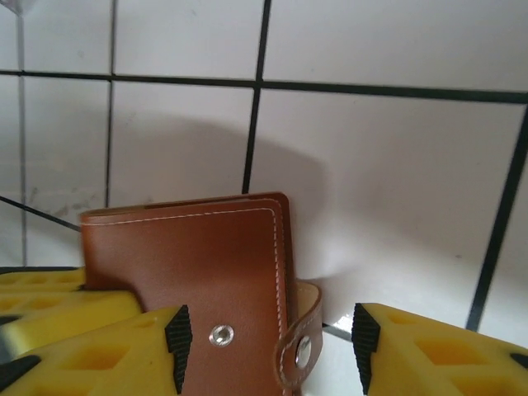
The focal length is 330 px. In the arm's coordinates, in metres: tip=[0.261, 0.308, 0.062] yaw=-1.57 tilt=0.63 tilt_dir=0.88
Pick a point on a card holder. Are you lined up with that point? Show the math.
Card holder: pixel (215, 255)
Where the gripper would land if it went straight down: (329, 273)
Offset right in the picture: about -0.032 m
Offset up in the picture: about 0.012 m
Picture right, in the arm's axes = (cos(yaw), sin(yaw)) = (cos(-1.57), sin(-1.57)) = (0.001, -1.000)
Picture up, in the arm's axes = (-sin(yaw), cos(yaw)) = (1.000, 0.001)
Move = offset right * picture right + offset up * picture up = -0.032 * (0.001, -1.000) + 0.012 * (1.000, 0.001) = (0.012, 0.032) m
New position = tip + move = (0.261, 0.308) + (0.012, 0.032) = (0.273, 0.340) m
Distance to move = sqrt(0.012^2 + 0.032^2) = 0.034 m
Lined up (within 0.02 m)? 0.034 >= 0.02, so no
